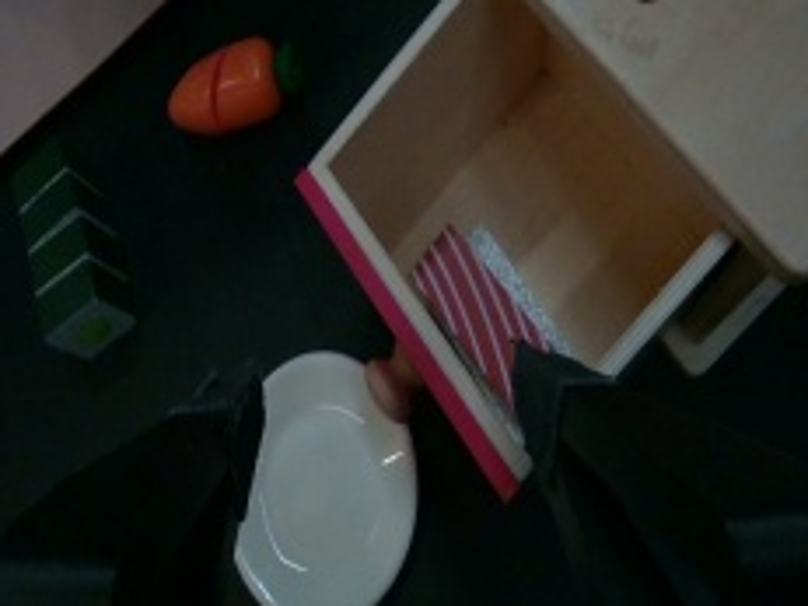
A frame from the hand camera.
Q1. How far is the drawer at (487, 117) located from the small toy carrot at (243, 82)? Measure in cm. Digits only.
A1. 13.8

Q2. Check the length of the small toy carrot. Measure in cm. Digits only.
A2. 8.2

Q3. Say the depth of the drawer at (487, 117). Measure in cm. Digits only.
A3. 26.6

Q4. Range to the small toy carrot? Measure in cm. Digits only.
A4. 30.9

